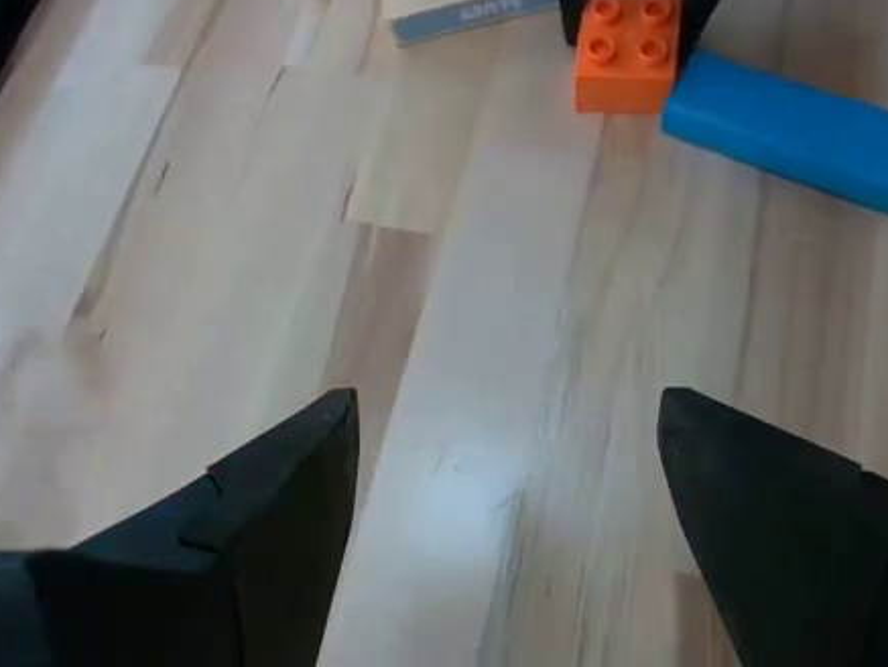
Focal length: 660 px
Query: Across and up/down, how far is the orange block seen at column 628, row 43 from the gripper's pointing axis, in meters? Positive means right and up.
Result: +0.049, +0.063
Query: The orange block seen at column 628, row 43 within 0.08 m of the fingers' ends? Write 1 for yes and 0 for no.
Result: 0
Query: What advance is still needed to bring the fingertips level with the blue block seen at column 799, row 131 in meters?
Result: 0.105
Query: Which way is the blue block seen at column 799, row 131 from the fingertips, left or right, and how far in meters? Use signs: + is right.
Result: +0.095
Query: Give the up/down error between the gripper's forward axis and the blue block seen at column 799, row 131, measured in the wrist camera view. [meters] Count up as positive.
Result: +0.038
